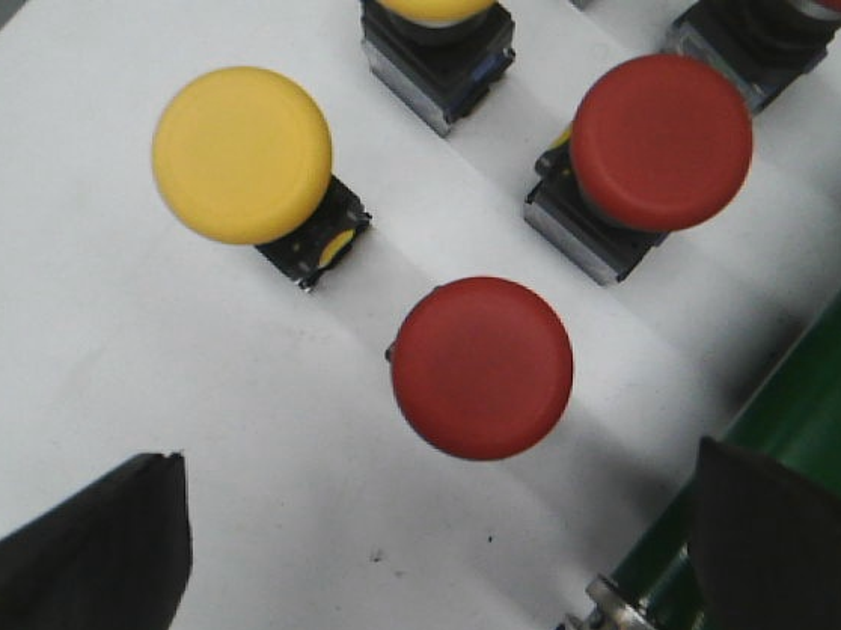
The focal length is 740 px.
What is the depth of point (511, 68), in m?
0.236
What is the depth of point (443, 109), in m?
0.211
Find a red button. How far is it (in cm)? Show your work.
Location: (480, 353)
Edge pixels: (481, 278), (481, 458)
Apparent size = 458 − 278 = 180 px
Physical size ≈ 3.8 cm
Distance from the camera = focal length × physical size ÷ apparent size = 740 × 3.8 ÷ 180 = 15.6 cm
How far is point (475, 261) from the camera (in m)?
0.231
